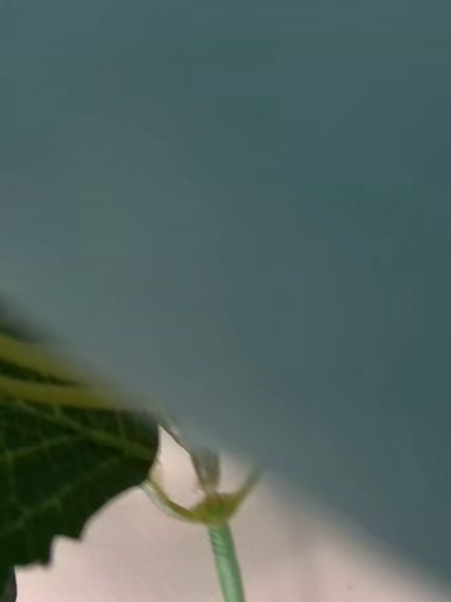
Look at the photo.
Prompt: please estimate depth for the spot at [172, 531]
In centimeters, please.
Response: 14.0 cm or so.

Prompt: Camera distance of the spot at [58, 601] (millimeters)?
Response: That's 149 mm.

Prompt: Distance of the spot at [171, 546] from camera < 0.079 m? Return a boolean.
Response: false

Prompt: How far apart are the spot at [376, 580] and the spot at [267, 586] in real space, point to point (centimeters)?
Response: Approximately 3.2 cm.

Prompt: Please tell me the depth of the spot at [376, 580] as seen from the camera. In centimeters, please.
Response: The depth is 15.5 cm.

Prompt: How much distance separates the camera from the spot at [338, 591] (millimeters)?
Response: 156 mm from the camera.

